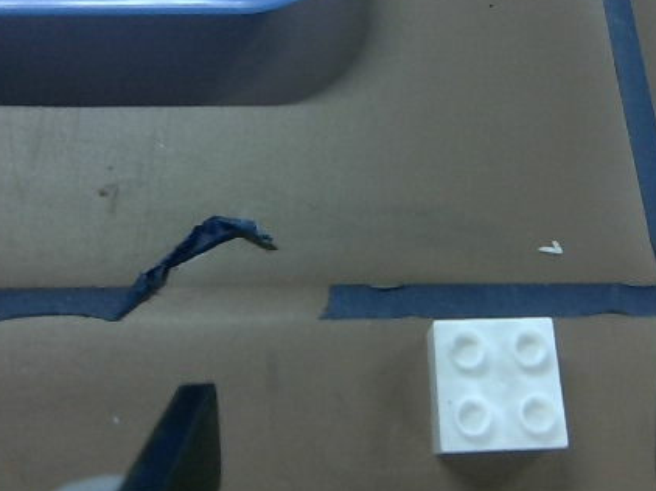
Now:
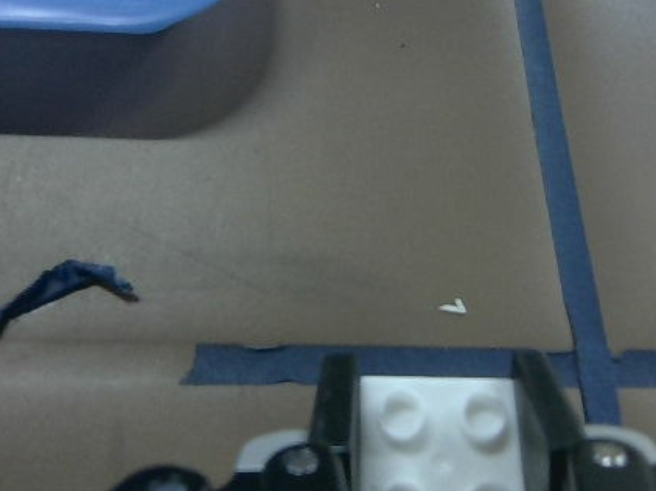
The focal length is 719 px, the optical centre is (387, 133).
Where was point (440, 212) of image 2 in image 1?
[534, 162]
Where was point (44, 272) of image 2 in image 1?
[195, 227]
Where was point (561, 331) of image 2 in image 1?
[649, 267]
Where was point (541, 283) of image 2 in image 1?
[629, 225]
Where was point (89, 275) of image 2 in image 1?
[233, 229]
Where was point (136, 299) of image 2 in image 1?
[274, 248]
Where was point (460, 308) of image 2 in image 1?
[557, 249]
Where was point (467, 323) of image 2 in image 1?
[563, 263]
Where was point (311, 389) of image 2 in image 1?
[430, 321]
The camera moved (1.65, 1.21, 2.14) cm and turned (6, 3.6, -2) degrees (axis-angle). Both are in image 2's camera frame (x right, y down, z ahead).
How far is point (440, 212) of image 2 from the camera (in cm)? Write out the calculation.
In image 1: (534, 162)
Lens distortion: small
With the camera's turn undone = (534, 162) rotated by (-6, -3.6, 2) degrees = (486, 242)
Parallax in x = 486 - 440 = 46 px
Pixels from centre = 486 - 387 = 99 px
Depth = (focal length * move right - pixels from centre * move ahead) / parallax = (719 * 1.65 - 99 * 2.14) / 46 = (1186.35 - 211.86) / 46 = 974.49 / 46 = 21.2 cm
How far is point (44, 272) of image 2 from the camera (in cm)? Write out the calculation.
In image 1: (195, 227)
Lens distortion: small
With the camera's turn undone = (195, 227) rotated by (-6, -3.6, 2) degrees = (137, 300)
Parallax in x = 137 - 44 = 93 px
Pixels from centre = 137 - 387 = -250 px
Depth = (focal length * move right - pixels from centre * move ahead) / parallax = (719 * 1.65 - (-250) * 2.14) / 93 = (1186.35 - (-535)) / 93 = 1721.35 / 93 = 18.5 cm
